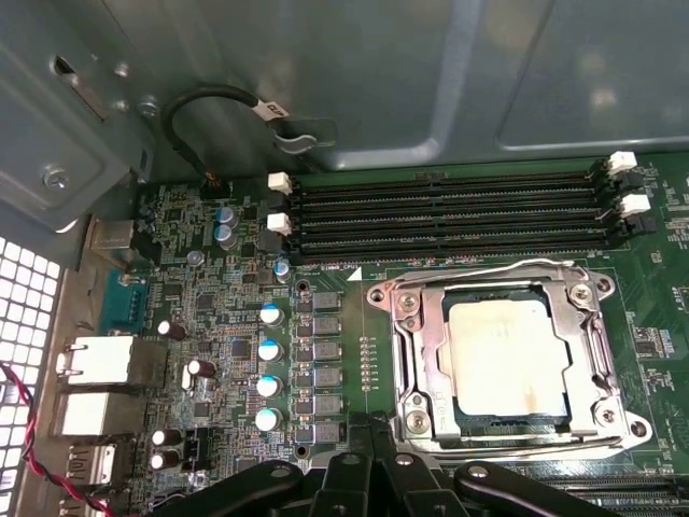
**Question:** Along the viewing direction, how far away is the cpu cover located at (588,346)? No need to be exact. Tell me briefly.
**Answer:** Approximately 16 cm.

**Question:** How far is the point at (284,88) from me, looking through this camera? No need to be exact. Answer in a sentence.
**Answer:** The point at (284,88) sits about 16 cm away.

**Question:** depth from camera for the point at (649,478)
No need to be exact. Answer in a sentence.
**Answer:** The depth is 15 cm.

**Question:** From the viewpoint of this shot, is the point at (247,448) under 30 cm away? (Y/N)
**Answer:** Y.

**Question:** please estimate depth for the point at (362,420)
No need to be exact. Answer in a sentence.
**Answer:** Its depth is about 15 cm.

